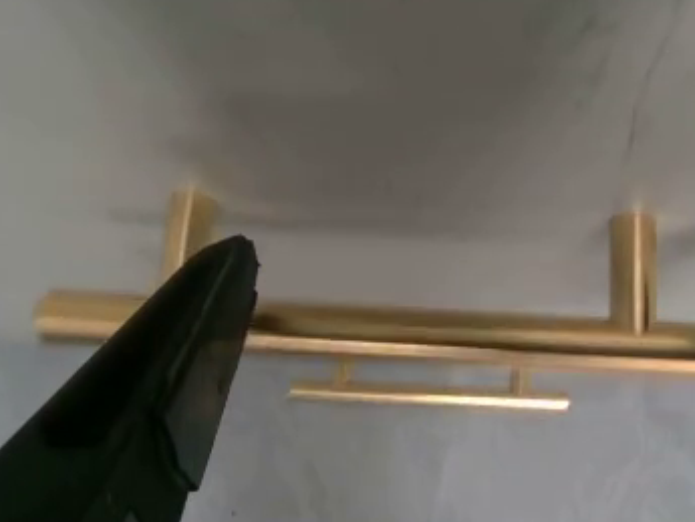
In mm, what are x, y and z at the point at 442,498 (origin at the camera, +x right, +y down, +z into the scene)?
(78, 195, 533)

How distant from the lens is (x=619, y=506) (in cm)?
51.0

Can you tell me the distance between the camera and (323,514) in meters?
0.544

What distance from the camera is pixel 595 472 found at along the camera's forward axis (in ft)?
1.701

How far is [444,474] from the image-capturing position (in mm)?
537

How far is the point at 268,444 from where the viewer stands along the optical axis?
56.4cm

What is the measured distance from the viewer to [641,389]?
0.528 meters

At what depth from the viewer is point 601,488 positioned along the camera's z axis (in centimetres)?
51.5

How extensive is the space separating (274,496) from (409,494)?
0.110 meters

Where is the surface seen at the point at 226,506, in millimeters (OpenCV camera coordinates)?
(-95, 200, 556)

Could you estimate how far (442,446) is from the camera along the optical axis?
1.780ft

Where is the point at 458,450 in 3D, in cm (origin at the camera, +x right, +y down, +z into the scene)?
(9.3, 15.8, 54.0)

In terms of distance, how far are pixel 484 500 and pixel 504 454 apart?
0.041 metres

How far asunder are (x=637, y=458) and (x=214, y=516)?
0.350 metres

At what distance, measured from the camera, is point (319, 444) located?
0.558 m

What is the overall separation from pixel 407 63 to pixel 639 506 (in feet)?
1.666
